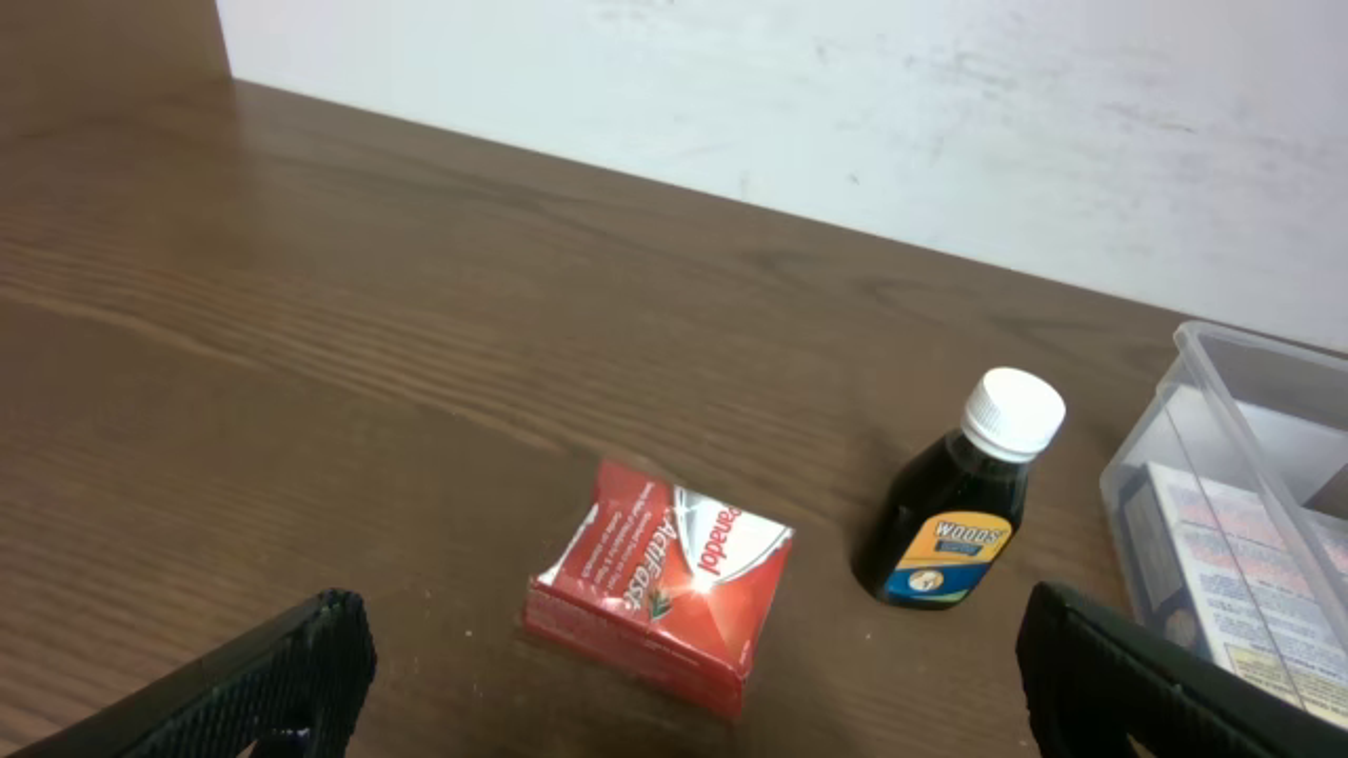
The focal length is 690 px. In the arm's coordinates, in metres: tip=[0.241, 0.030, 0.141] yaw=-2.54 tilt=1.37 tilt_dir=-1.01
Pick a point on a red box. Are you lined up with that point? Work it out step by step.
Red box: at (653, 596)
Where the gripper would land, going straight down: below the picture
Error right in the picture ≈ 0.016 m
Error up in the picture ≈ 0.090 m
Picture right, in the arm's axes = (cos(yaw), sin(yaw)) = (cos(-2.54), sin(-2.54)) = (-0.824, -0.566)
Picture up, in the arm's axes = (-sin(yaw), cos(yaw)) = (0.566, -0.824)
Move = error right × picture right + error up × picture up = 0.016 × (-0.824, -0.566) + 0.090 × (0.566, -0.824) = (0.038, -0.083) m
Goal = tip + move = (0.241, 0.030) + (0.038, -0.083) = (0.279, -0.053) m
Distance to move = √(0.038² + (-0.083)²) = 0.091 m
Lined up (within 0.02 m)? 0.091 ≥ 0.02, so no
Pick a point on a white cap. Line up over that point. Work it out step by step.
White cap: at (1014, 409)
Where the gripper would land, going straight down: below the picture
Error right in the picture ≈ 0.125 m
Error up in the picture ≈ 0.124 m
Picture right, in the arm's axes = (cos(yaw), sin(yaw)) = (cos(-2.54), sin(-2.54)) = (-0.824, -0.566)
Picture up, in the arm's axes = (-sin(yaw), cos(yaw)) = (0.566, -0.824)
Move = error right × picture right + error up × picture up = 0.125 × (-0.824, -0.566) + 0.124 × (0.566, -0.824) = (-0.033, -0.173) m
Goal = tip + move = (0.241, 0.030) + (-0.033, -0.173) = (0.208, -0.143) m
Distance to move = √((-0.033)² + (-0.173)²) = 0.176 m
Lined up to begin with (within 0.02 m)? 0.176 ≥ 0.02, so no
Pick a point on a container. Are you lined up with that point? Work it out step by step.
Container: at (1224, 483)
Where the gripper would land, going straight down: below the picture
Error right in the picture ≈ 0.255 m
Error up in the picture ≈ 0.149 m
Picture right, in the arm's axes = (cos(yaw), sin(yaw)) = (cos(-2.54), sin(-2.54)) = (-0.824, -0.566)
Picture up, in the arm's axes = (-sin(yaw), cos(yaw)) = (0.566, -0.824)
Move = error right × picture right + error up × picture up = 0.255 × (-0.824, -0.566) + 0.149 × (0.566, -0.824) = (-0.126, -0.267) m
Goal = tip + move = (0.241, 0.030) + (-0.126, -0.267) = (0.115, -0.237) m
Distance to move = √((-0.126)² + (-0.267)²) = 0.295 m
Lined up (within 0.02 m)? 0.295 ≥ 0.02, so no
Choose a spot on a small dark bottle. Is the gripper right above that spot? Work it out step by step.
Small dark bottle: at (948, 525)
Where the gripper would land, going straight down: below the picture
Error right in the picture ≈ 0.125 m
Error up in the picture ≈ 0.119 m
Picture right, in the arm's axes = (cos(yaw), sin(yaw)) = (cos(-2.54), sin(-2.54)) = (-0.824, -0.566)
Picture up, in the arm's axes = (-sin(yaw), cos(yaw)) = (0.566, -0.824)
Move = error right × picture right + error up × picture up = 0.125 × (-0.824, -0.566) + 0.119 × (0.566, -0.824) = (-0.036, -0.169) m
Goal = tip + move = (0.241, 0.030) + (-0.036, -0.169) = (0.205, -0.139) m
Distance to move = √((-0.036)² + (-0.169)²) = 0.173 m
Lined up (within 0.02 m)? 0.173 ≥ 0.02, so no
